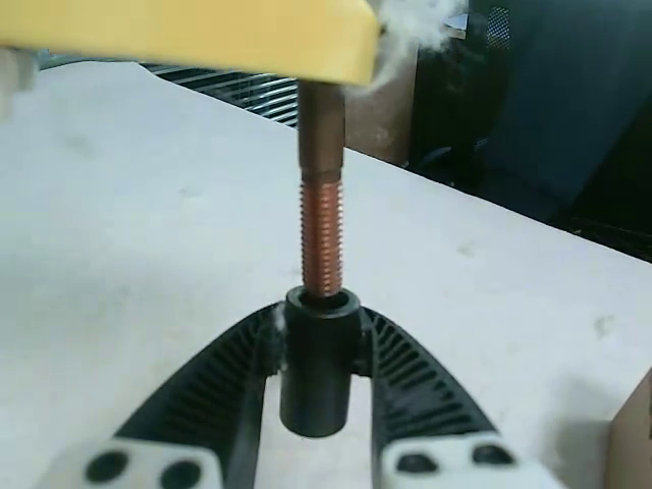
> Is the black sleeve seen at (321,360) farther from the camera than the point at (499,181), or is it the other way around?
The point at (499,181), it's more distant.
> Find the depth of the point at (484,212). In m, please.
About 0.419m.
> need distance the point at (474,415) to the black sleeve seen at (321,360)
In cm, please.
Around 4.2cm.
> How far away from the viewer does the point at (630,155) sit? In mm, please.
585mm.
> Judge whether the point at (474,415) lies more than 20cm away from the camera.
no
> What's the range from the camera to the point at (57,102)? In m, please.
That's 0.502m.
